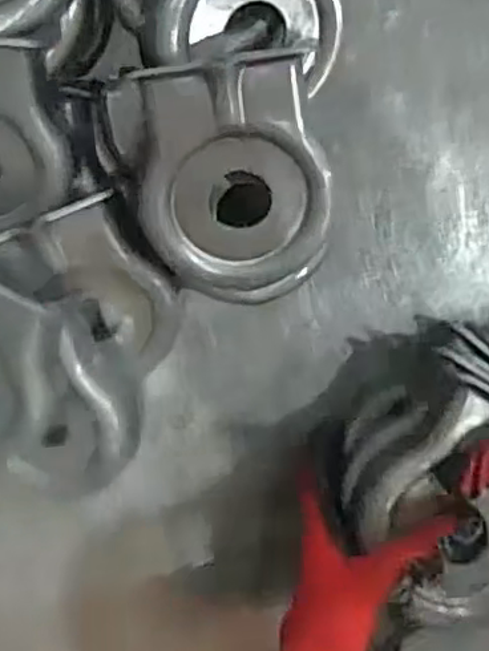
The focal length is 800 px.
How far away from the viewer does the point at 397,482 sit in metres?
0.418

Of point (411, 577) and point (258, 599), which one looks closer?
point (411, 577)

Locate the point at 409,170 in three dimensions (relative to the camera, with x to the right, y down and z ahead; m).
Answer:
(0.100, -0.094, 0.473)

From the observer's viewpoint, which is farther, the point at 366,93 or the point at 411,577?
the point at 366,93

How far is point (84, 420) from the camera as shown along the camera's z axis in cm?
46.0

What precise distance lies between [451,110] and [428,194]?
0.170 ft

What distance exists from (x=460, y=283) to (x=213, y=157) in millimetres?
191

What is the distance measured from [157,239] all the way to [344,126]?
0.480 ft

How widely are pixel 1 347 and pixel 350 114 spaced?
238mm

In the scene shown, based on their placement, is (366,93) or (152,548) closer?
(366,93)

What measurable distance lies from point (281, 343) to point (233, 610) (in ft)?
0.546

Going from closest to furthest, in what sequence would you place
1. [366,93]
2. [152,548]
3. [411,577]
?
[411,577], [366,93], [152,548]

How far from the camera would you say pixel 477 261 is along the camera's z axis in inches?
19.09

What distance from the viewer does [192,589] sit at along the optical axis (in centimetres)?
51.1

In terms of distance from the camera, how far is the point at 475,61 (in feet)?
1.520

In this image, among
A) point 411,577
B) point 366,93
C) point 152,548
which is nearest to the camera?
point 411,577

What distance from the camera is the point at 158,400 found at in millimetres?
493

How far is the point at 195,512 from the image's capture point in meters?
0.502

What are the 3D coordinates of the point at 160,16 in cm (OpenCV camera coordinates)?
(-3.8, -14.0, 34.9)

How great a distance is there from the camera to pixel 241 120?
0.364 meters

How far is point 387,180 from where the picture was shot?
474mm

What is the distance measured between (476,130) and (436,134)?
0.024 m

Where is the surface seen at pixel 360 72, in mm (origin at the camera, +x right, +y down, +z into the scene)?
(69, -151, 461)
